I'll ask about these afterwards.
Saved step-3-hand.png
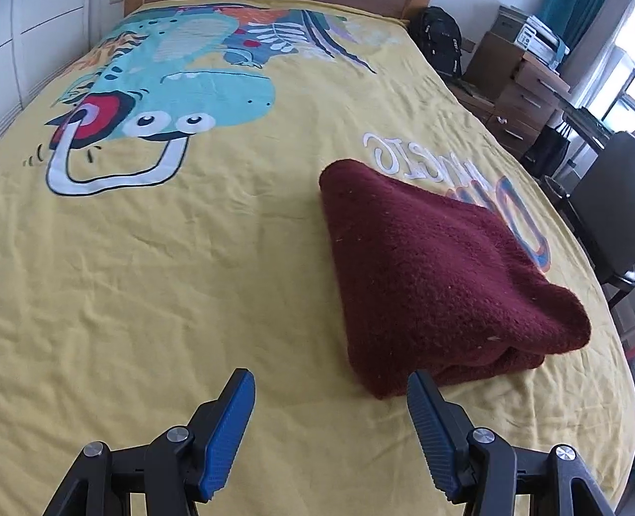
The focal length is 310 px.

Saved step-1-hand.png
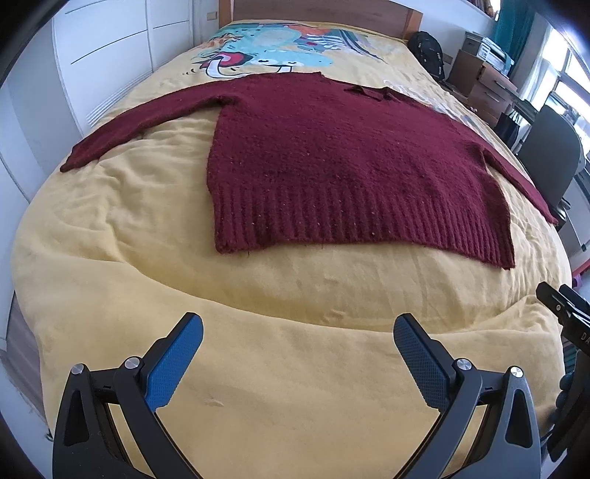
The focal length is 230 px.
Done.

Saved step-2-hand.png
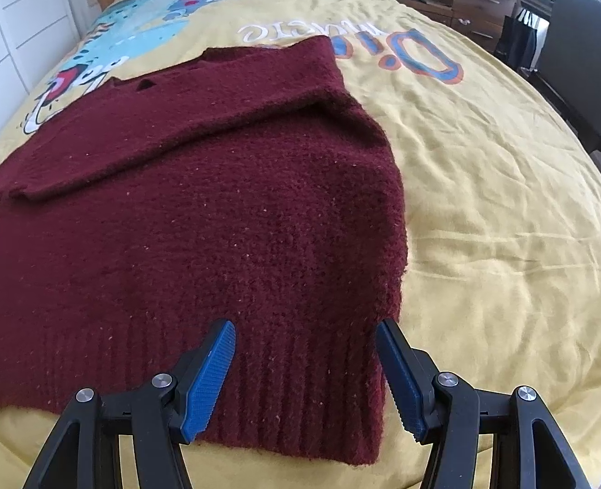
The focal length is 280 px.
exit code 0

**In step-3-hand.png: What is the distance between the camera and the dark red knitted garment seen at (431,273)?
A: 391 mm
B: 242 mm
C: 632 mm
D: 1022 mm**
B

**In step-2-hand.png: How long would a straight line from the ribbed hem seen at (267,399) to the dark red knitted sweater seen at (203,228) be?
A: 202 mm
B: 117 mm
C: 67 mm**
B

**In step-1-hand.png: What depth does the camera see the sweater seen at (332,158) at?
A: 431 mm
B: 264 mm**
B

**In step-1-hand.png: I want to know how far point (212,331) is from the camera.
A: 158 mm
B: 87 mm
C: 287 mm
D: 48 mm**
A

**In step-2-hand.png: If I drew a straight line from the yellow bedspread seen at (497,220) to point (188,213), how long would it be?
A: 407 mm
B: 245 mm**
B

